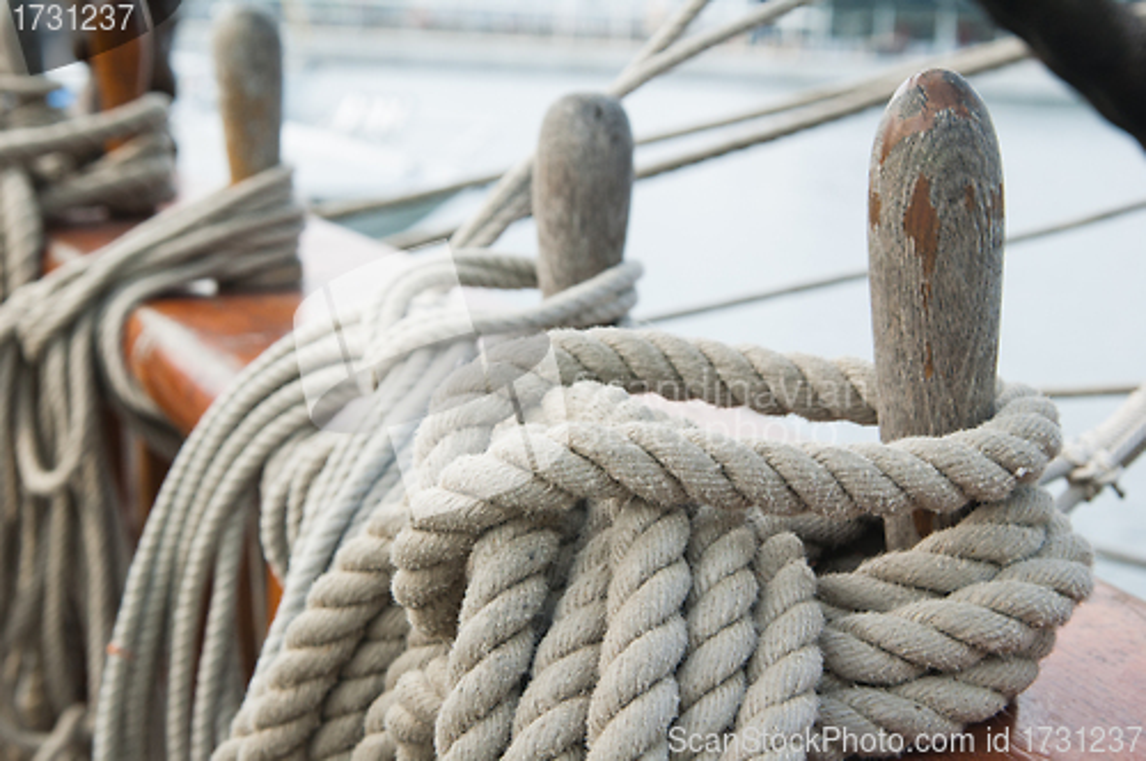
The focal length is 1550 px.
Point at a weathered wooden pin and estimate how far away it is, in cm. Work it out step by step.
Location: (933, 267)
Endpoints: (929, 532), (938, 74)
Apparent size = √((938 − 929)² + (532 − 74)²) = 458 px
True size ≈ 15.5 cm
Distance from the camera = focal length × true size / apparent size = 1550 × 15.5 / 458 = 52.5 cm
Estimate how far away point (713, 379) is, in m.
0.611
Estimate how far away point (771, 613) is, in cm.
54.0
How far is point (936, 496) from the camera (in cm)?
53.4
